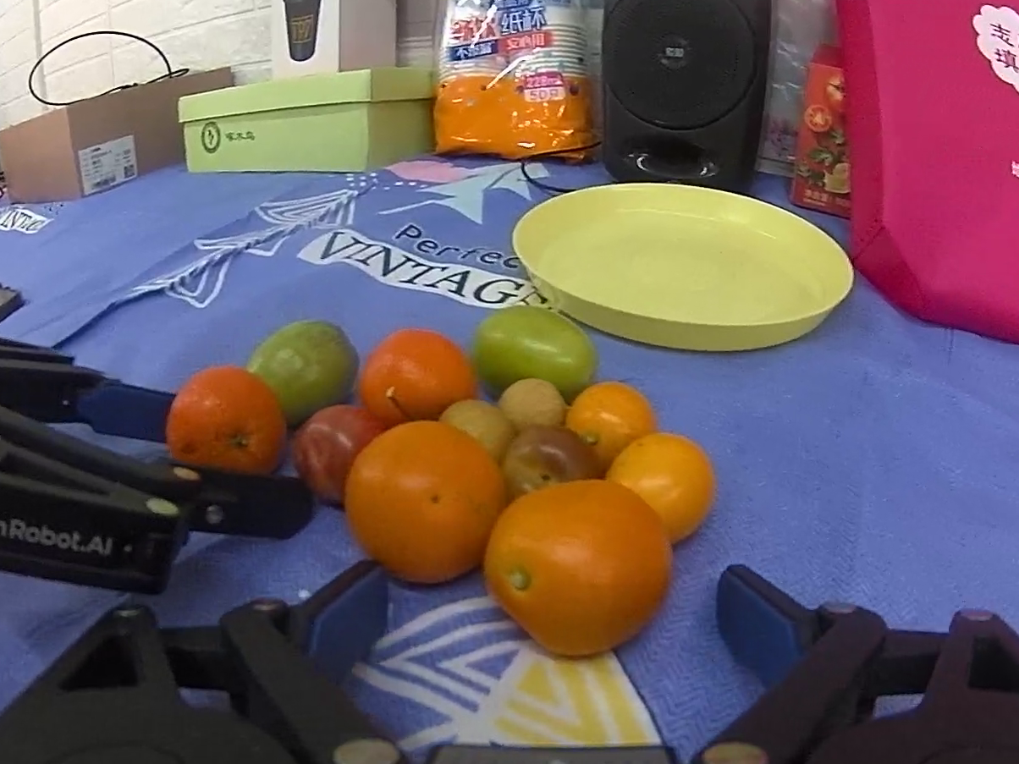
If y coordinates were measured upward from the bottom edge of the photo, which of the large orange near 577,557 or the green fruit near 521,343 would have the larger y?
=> the green fruit
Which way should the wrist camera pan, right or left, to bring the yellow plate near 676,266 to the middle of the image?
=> right
